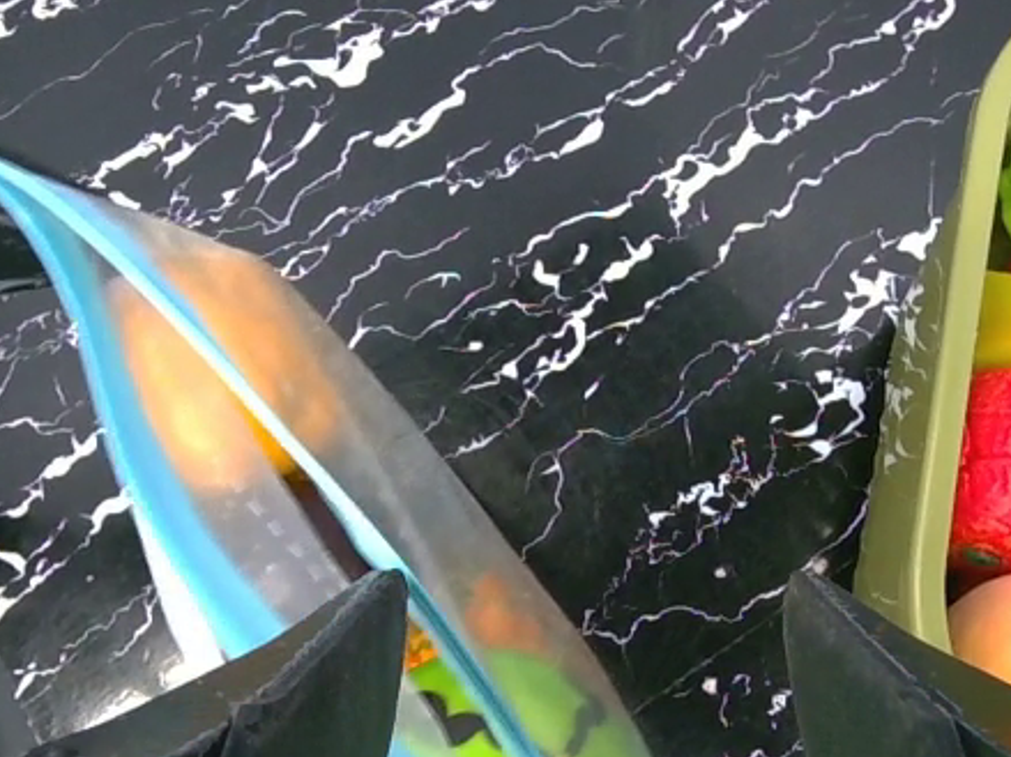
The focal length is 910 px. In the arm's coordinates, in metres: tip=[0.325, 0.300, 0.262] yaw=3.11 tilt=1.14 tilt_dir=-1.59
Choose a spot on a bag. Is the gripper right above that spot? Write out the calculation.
Bag: pixel (289, 417)
Spot straight below the gripper: (616, 674)
Gap right in the image: about -0.057 m
Gap up in the image: about 0.034 m
Image right, in the arm's axes = (cos(yaw), sin(yaw)) = (cos(3.11), sin(3.11)) = (-1.000, 0.032)
Image up, in the arm's axes = (-sin(yaw), cos(yaw)) = (-0.032, -1.000)
Move = gap right * image right + gap up * image up = -0.057 * (-1.000, 0.032) + 0.034 * (-0.032, -1.000) = (0.056, -0.036) m
Target = tip + move = (0.325, 0.300) + (0.056, -0.036) = (0.381, 0.264) m
Length of the move = sqrt(0.056^2 + (-0.036)^2) = 0.067 m
Lined up (within 0.02 m)? 0.067 >= 0.02, so no
